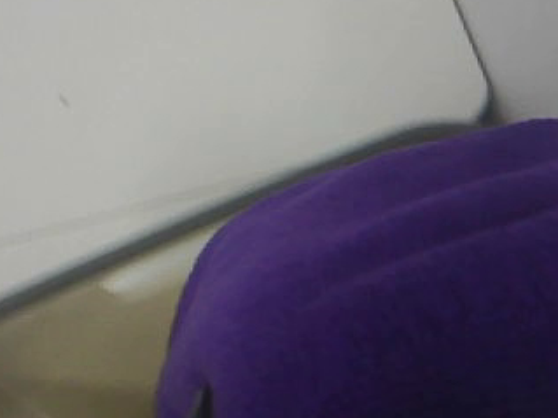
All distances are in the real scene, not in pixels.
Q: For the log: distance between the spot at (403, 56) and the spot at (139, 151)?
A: It comes to 19.8cm.
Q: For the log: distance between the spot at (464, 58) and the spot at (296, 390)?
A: It comes to 55.6cm.
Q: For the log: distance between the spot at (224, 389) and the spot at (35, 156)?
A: It comes to 52.2cm.
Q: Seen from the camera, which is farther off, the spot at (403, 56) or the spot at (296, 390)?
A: The spot at (403, 56) is the farther one.
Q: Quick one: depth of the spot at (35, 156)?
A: The spot at (35, 156) sits about 59.7cm away.
